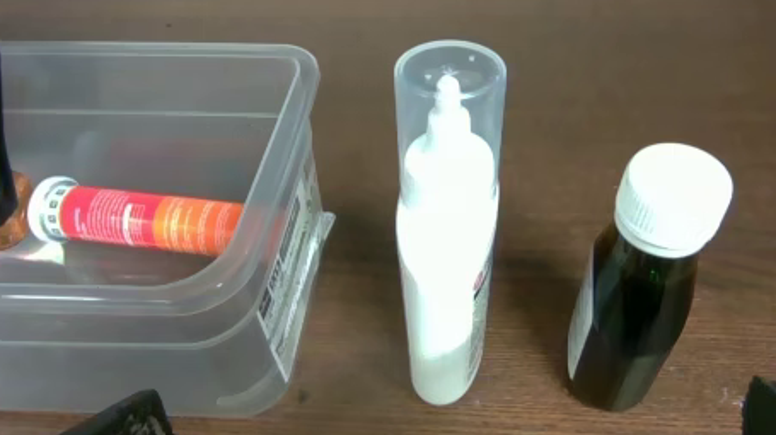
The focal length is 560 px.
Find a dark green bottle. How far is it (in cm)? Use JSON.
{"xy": [674, 193], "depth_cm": 15.4}
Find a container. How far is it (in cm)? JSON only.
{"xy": [72, 328], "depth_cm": 16.9}
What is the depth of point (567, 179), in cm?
32.0
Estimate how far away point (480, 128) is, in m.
0.15
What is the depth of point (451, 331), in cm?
18.8
